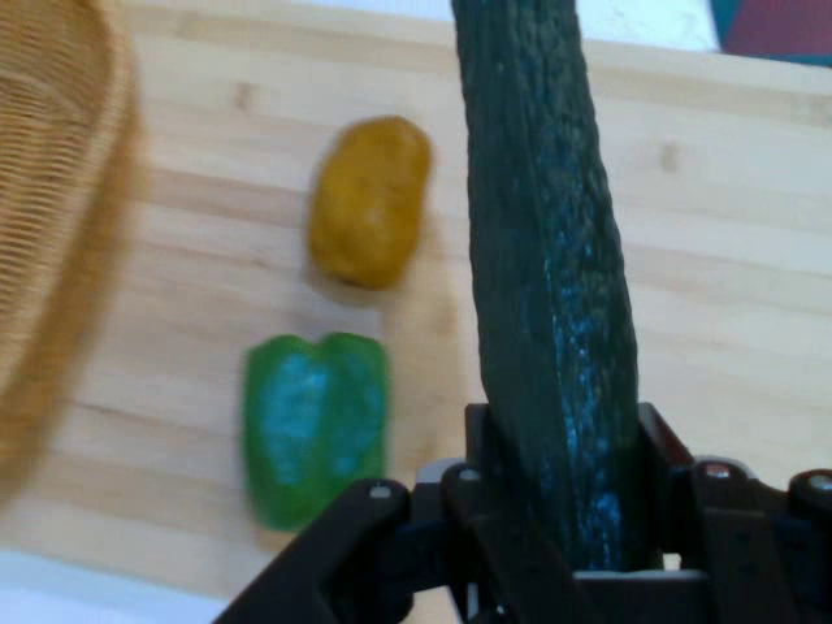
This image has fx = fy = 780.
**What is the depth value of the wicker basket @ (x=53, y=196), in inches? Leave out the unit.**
17.2

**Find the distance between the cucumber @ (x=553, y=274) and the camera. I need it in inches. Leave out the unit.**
6.2

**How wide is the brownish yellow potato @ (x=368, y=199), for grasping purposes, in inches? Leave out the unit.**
2.1

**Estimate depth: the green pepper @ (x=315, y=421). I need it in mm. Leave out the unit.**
320

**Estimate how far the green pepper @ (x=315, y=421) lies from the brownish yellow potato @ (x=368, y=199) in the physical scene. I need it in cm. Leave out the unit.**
11.3

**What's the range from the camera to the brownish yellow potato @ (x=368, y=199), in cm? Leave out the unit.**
37.3

